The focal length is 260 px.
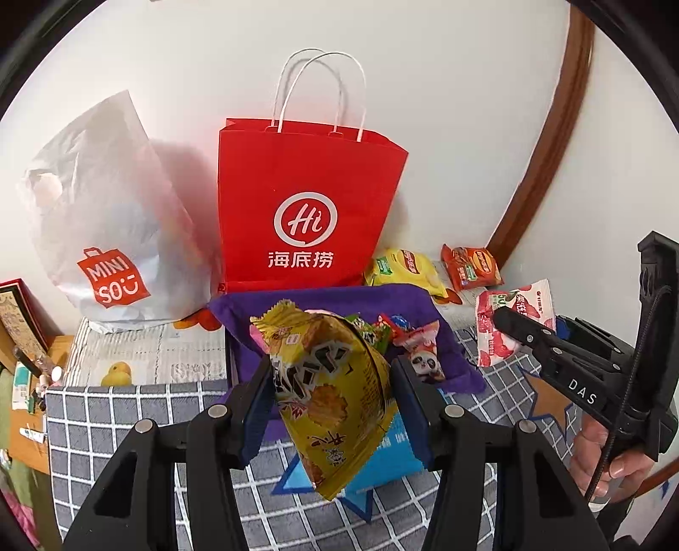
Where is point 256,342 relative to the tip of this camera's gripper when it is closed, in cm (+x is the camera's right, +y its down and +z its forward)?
(-9.8, 2.5, 18.3)

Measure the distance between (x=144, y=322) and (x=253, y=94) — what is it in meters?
0.368

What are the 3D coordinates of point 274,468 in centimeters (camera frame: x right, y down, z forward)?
(-6.7, 19.1, 23.6)

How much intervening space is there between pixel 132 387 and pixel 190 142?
0.340 metres

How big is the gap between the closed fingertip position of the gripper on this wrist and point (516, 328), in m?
0.132

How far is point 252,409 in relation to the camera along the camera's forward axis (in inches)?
3.08

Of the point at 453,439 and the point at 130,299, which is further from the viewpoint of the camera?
the point at 130,299

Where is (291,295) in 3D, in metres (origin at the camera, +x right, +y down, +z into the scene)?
(-0.067, 0.001, 0.402)

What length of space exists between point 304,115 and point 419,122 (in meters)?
0.199

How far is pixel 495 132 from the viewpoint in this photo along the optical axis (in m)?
0.395

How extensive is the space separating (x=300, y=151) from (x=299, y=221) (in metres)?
0.098

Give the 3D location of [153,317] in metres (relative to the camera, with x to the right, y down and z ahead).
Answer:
(-0.267, 0.033, 0.317)

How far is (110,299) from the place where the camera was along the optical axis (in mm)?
255

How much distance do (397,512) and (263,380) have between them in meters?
0.267

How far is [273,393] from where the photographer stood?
10.3cm

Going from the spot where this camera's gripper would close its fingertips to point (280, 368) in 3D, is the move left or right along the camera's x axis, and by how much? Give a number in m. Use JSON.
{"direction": "left", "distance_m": 0.021}

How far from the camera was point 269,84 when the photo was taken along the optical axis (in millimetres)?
260

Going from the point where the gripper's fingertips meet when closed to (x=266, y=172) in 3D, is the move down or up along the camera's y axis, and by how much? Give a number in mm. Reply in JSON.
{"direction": "up", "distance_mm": 175}

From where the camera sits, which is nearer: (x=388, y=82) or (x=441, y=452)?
(x=441, y=452)

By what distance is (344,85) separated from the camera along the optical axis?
28.9 cm

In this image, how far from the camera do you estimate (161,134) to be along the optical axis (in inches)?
10.01

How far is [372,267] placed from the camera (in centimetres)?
47.7

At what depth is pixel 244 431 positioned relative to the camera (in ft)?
0.226

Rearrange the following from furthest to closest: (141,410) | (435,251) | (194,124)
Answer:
(435,251), (194,124), (141,410)

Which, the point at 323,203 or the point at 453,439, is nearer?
the point at 453,439

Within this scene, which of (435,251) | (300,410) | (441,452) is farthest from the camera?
(435,251)

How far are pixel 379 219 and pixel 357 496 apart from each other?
361 millimetres
